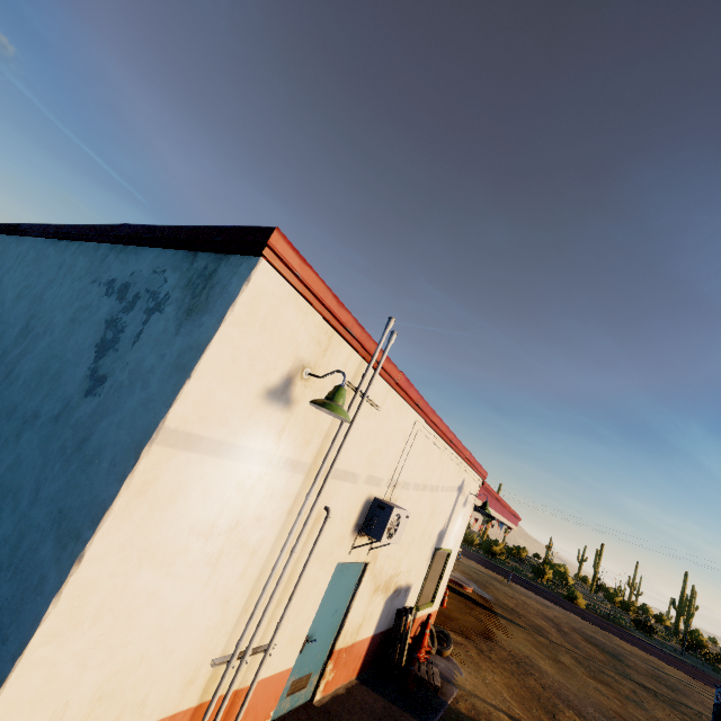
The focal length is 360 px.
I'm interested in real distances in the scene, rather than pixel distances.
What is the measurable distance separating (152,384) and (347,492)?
10.2 ft

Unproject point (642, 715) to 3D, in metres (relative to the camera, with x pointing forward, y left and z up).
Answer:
(12.36, -9.68, -12.19)

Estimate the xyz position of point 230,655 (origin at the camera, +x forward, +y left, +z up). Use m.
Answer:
(3.86, 1.39, -3.16)

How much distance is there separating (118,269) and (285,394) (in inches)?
107

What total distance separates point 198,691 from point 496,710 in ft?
25.9

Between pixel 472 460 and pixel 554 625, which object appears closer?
pixel 472 460

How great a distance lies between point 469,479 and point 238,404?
8.78 metres

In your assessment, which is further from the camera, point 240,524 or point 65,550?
point 240,524

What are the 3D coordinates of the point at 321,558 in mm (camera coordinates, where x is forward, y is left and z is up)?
(4922, 531, -2699)

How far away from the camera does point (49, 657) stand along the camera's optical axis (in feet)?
8.00

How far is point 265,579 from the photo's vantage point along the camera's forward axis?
407cm

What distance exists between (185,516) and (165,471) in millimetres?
514

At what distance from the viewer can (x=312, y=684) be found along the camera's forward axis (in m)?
5.65

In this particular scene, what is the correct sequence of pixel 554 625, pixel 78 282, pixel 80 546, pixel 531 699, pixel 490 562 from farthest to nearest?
1. pixel 490 562
2. pixel 554 625
3. pixel 531 699
4. pixel 78 282
5. pixel 80 546

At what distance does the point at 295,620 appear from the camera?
475cm

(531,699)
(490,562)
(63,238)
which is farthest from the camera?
(490,562)

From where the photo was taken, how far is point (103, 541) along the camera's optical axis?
2555mm

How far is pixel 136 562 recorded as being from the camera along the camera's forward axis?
110 inches

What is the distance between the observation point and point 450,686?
824cm

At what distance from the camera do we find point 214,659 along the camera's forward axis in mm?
3689

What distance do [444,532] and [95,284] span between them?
9225 millimetres

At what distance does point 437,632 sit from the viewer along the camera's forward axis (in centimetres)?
1023

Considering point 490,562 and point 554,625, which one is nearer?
point 554,625
